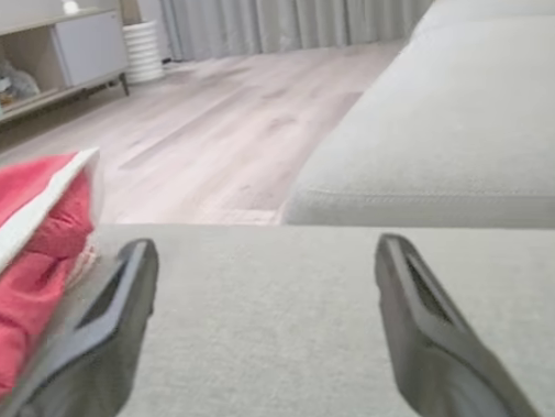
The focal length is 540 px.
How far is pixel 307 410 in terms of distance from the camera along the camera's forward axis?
0.826 ft

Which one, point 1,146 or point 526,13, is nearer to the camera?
point 526,13

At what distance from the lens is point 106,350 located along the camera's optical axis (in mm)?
78

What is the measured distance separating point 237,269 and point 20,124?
9.168 ft

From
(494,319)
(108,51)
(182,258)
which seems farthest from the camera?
(108,51)

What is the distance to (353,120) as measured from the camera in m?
0.79

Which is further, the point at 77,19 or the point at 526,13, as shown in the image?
the point at 77,19

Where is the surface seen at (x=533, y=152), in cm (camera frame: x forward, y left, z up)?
(58.0, -27.0, 5.9)

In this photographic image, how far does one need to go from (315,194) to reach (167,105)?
7.326ft

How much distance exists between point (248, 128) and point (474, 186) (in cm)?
161.0

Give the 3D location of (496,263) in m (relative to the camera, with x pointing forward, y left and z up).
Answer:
(0.356, -0.141, -0.036)

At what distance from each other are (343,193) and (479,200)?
145mm

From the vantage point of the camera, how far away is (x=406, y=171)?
0.61 meters

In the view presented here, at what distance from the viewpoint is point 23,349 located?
31.0cm

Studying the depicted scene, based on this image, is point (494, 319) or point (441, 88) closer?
point (494, 319)

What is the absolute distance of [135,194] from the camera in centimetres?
163.0

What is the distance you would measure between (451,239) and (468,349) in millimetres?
341

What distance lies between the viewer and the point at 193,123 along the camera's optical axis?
2.28 meters

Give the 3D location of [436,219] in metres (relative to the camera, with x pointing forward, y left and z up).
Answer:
(0.579, -0.168, -0.012)

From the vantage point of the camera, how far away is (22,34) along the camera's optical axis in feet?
8.51

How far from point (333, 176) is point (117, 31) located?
2650mm

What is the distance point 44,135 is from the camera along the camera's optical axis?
248.7cm

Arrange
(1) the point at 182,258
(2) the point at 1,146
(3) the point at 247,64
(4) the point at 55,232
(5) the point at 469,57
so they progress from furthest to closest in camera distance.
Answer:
(3) the point at 247,64
(2) the point at 1,146
(5) the point at 469,57
(1) the point at 182,258
(4) the point at 55,232
